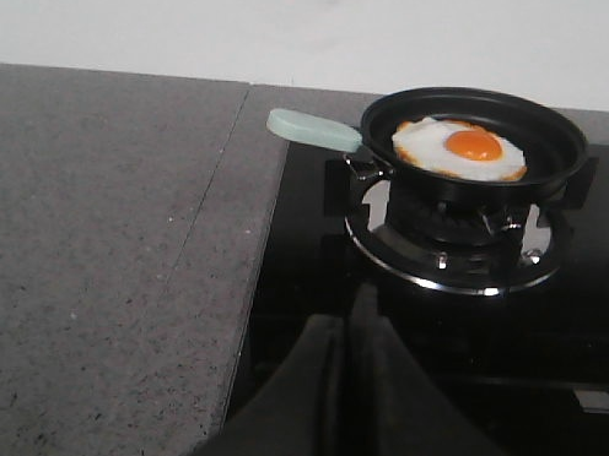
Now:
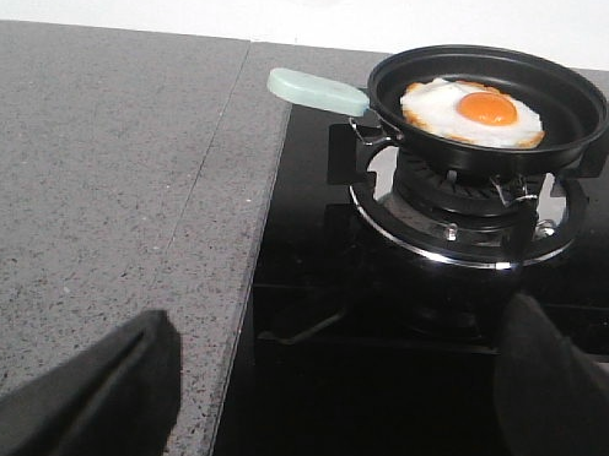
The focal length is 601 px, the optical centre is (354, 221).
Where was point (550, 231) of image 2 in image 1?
[536, 259]
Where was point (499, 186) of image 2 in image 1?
[485, 217]
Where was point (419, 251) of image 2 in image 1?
[411, 278]
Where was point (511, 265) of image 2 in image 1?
[499, 291]
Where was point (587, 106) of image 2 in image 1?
[566, 142]
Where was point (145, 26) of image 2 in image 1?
[149, 69]
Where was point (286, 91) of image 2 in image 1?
[285, 130]
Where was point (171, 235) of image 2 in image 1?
[173, 265]
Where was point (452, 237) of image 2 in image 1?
[442, 265]
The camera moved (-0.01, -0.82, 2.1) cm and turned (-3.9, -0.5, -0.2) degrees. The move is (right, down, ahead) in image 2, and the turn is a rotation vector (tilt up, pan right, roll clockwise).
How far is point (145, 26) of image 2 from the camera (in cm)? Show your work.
Same point in image 1: (149, 69)
Lens distortion: small
Without the rotation = (149, 69) rotated by (3.9, 0.5, 0.2) degrees = (151, 24)
Shift in x = 151 - 145 = 6 px, too small to triangulate
Depth by eye: about 68.4 cm
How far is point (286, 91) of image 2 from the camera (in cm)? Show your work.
Same point in image 1: (285, 130)
Lens distortion: small
Without the rotation = (285, 130) rotated by (3.9, 0.5, 0.2) degrees = (290, 88)
Shift in x = 290 - 286 = 4 px, too small to triangulate
Depth by eye: about 34.4 cm
